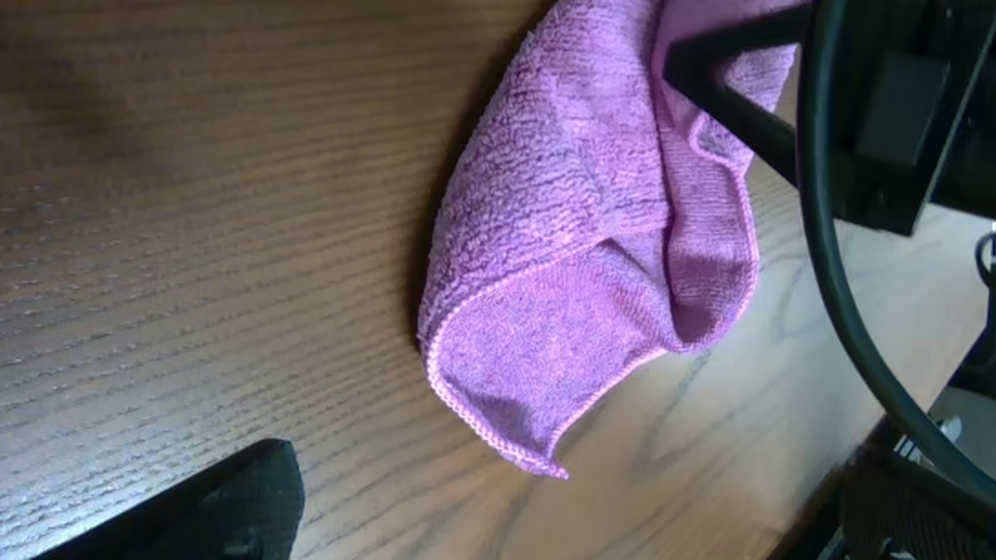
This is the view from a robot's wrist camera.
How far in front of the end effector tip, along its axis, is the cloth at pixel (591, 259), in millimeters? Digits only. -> 136
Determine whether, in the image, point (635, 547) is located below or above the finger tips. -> below
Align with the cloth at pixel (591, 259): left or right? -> right
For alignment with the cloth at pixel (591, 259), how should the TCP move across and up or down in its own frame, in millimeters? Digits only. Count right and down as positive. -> 10, 28
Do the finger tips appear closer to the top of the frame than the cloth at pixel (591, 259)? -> no
